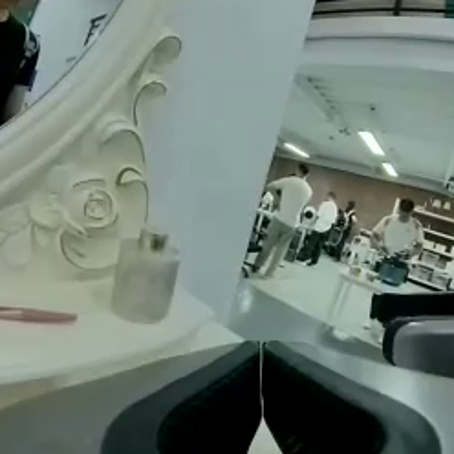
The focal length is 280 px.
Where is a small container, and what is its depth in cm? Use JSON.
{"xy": [149, 262], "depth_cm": 26.7}
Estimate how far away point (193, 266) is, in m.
0.531
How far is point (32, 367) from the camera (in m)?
0.160
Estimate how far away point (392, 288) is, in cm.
234.0
